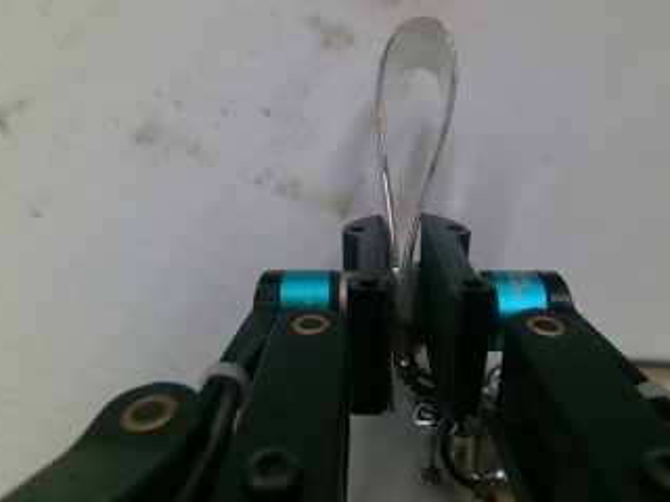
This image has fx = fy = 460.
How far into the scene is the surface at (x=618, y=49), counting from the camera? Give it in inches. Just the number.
6.5
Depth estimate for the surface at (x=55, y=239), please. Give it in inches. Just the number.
5.3
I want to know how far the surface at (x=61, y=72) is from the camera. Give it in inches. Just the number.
6.5
